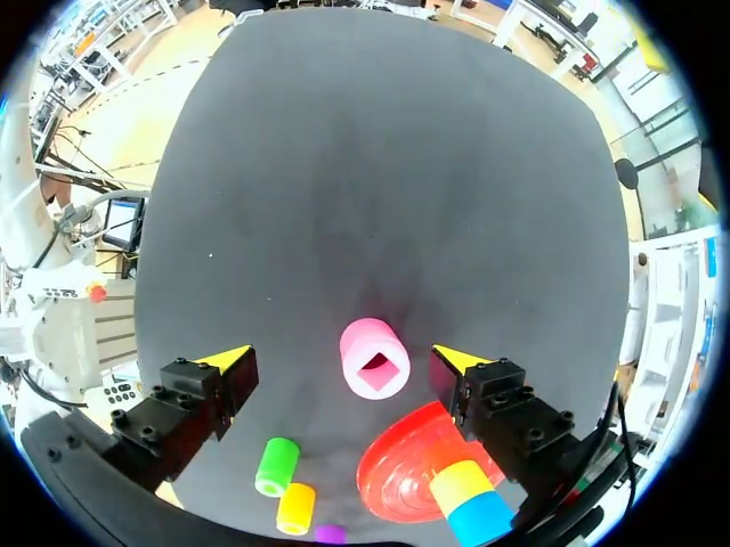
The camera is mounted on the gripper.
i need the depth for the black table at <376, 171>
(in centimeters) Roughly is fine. 17
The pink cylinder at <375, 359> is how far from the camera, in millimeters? 120
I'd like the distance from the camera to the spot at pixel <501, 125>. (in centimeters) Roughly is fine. 18
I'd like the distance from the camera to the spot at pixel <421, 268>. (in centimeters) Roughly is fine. 17
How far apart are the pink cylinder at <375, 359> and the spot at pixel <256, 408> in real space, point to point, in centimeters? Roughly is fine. 12
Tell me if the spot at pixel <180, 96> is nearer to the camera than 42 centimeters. Yes
